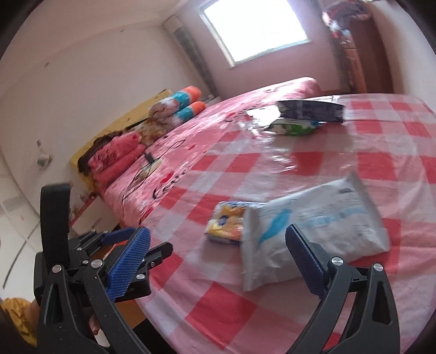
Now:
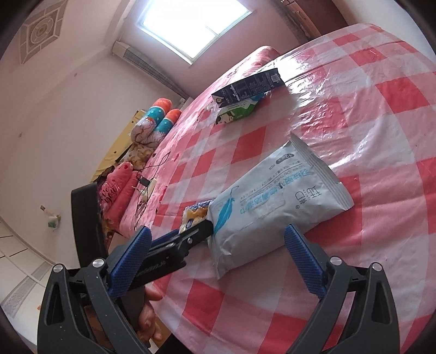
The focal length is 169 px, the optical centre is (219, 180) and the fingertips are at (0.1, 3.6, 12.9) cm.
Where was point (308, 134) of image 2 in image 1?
[363, 174]
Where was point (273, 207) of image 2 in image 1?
[334, 233]
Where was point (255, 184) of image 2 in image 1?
[316, 204]
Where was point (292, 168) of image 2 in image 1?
[352, 203]
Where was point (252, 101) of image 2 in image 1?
[310, 125]
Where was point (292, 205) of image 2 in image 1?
[351, 236]
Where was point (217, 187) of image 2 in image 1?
[260, 191]
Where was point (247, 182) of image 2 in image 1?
[307, 199]
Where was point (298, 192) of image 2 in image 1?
[356, 225]
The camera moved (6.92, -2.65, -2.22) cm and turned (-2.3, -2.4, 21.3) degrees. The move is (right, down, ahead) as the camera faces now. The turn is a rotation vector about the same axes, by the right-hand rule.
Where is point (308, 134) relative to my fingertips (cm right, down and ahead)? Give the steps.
Match in image 1: (363, 174)
Lens distortion: too large to triangulate
Depth ≈ 16.2 cm
Right of the camera ≈ 9.7 cm
Down from the camera ≈ -5.1 cm
Offset = (right, down, depth) - fingertips = (9.7, -5.1, 16.2) - (0.1, 3.6, 12.9) = (9.6, -8.7, 3.3) cm
Is that point where the fingertips would close? no
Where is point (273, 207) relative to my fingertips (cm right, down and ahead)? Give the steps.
Match in image 1: (334, 233)
Lens distortion: too large to triangulate
Depth ≈ 12.8 cm
Right of the camera ≈ 4.3 cm
Down from the camera ≈ 2.1 cm
Offset = (right, down, depth) - fingertips = (4.3, 2.1, 12.8) - (0.1, 3.6, 12.9) = (4.2, -1.5, -0.1) cm
Is that point where the fingertips would close? maybe
